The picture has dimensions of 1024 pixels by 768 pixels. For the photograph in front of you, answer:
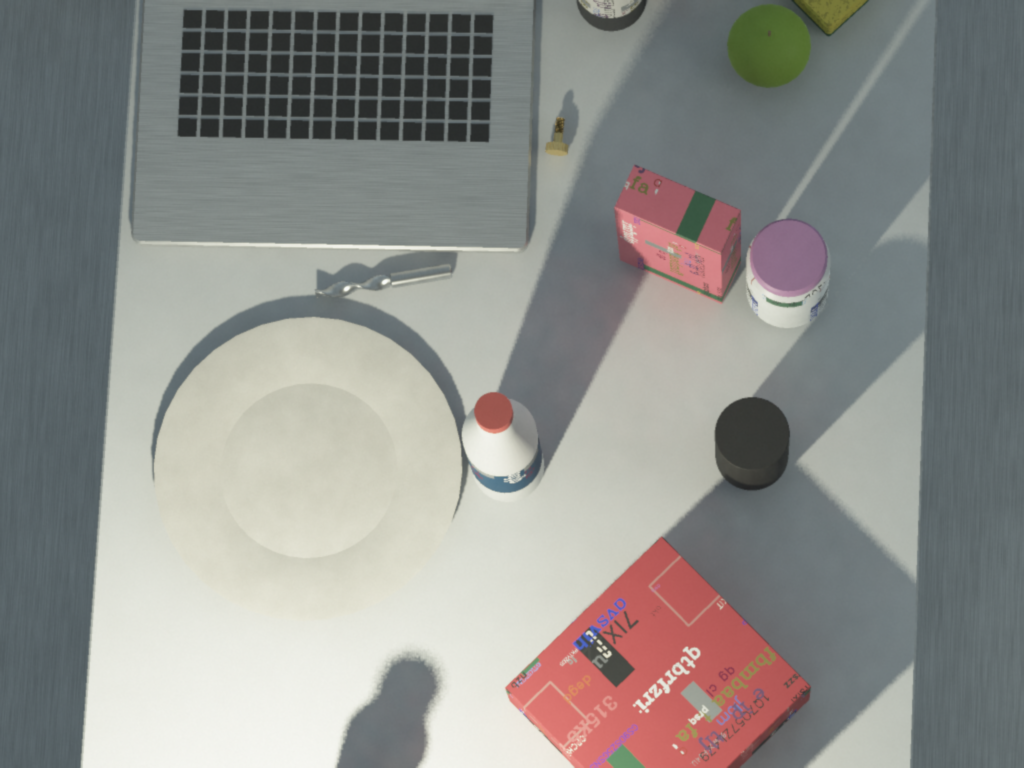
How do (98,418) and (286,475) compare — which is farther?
(98,418)

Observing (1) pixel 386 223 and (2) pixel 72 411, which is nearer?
(1) pixel 386 223

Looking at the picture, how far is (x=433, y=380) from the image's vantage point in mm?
3730

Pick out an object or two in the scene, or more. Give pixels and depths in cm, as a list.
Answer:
- bottle (503, 448): 355.7 cm
- box (658, 676): 360.4 cm

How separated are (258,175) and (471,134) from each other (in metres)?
0.182

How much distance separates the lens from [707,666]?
11.822ft

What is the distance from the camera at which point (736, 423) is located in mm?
3633

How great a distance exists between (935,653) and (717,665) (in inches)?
40.78

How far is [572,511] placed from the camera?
12.191ft

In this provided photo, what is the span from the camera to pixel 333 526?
3.719 metres

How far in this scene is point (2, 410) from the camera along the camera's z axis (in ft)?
15.430

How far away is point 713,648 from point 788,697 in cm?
7.2

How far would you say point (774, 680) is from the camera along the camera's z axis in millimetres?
3598

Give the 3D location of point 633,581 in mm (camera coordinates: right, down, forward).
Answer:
(98, 159, 3620)

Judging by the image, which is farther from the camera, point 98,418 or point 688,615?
point 98,418

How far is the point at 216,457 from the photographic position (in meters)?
3.735

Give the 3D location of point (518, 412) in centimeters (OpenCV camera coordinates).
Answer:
(0.5, 2.3, 356.7)

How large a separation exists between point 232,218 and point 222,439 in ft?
0.616
